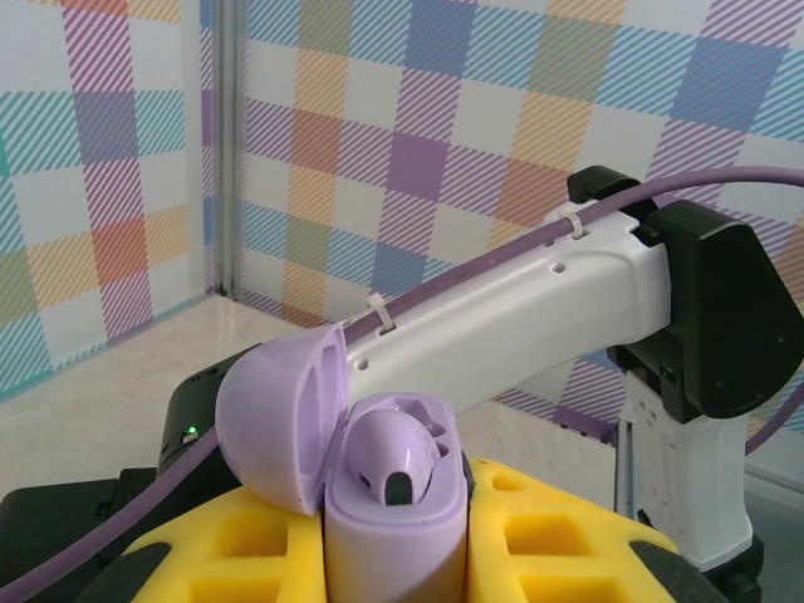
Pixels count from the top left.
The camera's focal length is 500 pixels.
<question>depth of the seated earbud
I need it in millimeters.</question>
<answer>About 71 mm.</answer>
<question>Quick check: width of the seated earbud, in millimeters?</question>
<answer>About 15 mm.</answer>
